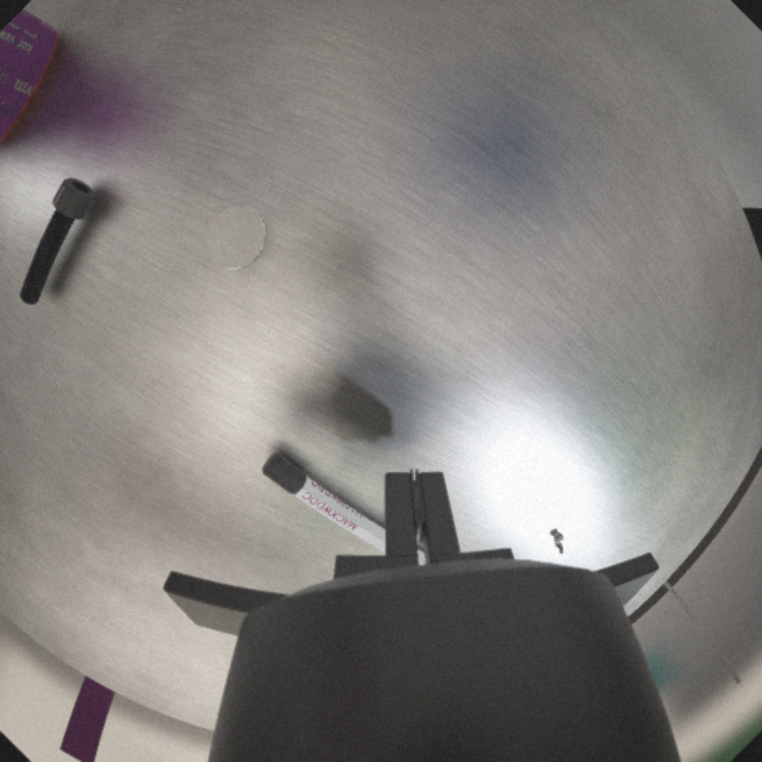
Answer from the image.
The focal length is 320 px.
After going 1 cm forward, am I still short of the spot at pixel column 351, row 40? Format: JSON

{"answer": true}

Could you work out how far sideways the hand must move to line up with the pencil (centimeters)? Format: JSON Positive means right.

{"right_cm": -3.0}

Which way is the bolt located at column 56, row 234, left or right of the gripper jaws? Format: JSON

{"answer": "left"}

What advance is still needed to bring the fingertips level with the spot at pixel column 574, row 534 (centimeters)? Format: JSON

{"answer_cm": 1.6}

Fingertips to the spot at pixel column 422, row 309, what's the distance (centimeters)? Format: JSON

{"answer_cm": 5.3}

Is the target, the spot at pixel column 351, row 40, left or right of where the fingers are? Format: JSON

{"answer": "left"}

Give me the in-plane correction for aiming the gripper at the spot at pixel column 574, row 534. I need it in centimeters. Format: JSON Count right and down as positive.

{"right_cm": 9.6, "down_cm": 6.5}

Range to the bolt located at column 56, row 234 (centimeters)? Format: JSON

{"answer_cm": 6.1}

